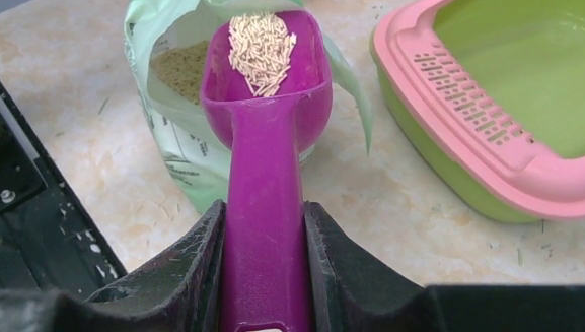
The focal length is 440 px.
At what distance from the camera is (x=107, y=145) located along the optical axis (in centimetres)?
49.8

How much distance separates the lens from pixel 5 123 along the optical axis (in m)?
0.522

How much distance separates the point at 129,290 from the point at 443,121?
14.07 inches

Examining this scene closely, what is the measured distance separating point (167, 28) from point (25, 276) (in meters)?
0.286

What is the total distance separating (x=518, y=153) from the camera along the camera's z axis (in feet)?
1.186

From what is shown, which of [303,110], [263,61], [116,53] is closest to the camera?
[303,110]

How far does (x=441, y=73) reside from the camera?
417mm

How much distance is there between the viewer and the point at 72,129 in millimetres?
514

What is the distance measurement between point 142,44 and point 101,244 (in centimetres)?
22.8

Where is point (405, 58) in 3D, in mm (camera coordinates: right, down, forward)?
(110, -105, 426)

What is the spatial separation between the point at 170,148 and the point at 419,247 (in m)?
0.246

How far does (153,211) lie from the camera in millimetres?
449

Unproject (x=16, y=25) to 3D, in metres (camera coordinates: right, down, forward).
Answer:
(-0.410, -0.208, 0.630)

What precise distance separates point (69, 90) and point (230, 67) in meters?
0.436

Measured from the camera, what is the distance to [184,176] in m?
0.367

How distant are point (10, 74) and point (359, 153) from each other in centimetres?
47.2

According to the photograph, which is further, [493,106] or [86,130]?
[86,130]

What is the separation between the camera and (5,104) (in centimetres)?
54.0

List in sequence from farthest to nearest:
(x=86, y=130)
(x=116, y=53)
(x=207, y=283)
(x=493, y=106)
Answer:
(x=116, y=53)
(x=86, y=130)
(x=493, y=106)
(x=207, y=283)

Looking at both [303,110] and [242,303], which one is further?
[303,110]

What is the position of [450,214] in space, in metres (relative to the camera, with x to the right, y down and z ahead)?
(0.157, 0.048, 0.440)

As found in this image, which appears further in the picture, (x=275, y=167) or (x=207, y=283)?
(x=275, y=167)

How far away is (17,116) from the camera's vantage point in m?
0.528
